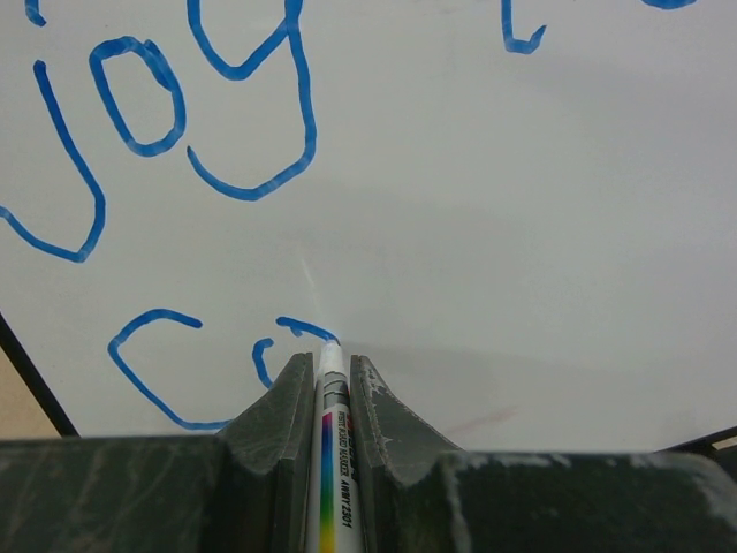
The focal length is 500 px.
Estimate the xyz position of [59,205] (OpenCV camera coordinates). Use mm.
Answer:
(-94, -21, 146)

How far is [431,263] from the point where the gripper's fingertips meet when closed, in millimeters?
58

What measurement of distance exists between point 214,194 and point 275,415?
0.284ft

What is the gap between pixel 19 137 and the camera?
0.450ft

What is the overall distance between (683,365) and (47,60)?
0.890 ft

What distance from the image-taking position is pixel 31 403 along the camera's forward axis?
0.304 m

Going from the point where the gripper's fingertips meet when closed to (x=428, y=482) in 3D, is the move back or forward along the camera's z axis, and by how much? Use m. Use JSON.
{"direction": "back", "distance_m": 0.106}

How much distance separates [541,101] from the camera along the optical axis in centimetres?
16.9

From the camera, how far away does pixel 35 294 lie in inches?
6.07

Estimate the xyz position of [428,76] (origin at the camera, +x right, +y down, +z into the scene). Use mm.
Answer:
(19, -62, 158)

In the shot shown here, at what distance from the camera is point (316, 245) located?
0.170 meters

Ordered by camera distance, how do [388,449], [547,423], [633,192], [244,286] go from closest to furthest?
[388,449] < [244,286] < [633,192] < [547,423]

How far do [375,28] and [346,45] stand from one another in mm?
10

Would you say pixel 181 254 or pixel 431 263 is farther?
pixel 431 263

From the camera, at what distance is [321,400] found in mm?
119

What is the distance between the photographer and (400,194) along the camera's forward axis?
170 mm

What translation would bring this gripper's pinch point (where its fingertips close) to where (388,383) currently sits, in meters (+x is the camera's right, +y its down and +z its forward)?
(0.018, 0.014, 0.052)

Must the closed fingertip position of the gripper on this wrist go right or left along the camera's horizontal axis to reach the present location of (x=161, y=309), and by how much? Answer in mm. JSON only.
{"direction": "left", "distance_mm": 60}

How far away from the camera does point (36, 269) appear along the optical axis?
151 millimetres

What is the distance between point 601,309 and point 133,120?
18.6cm

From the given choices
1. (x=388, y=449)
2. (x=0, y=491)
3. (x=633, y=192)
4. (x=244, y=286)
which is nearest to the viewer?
(x=0, y=491)

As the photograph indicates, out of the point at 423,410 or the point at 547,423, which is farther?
the point at 547,423

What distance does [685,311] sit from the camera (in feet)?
0.721

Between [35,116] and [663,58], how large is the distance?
19.9 cm

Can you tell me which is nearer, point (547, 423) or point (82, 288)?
point (82, 288)

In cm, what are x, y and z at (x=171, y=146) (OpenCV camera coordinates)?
(-6.0, -3.9, 14.8)
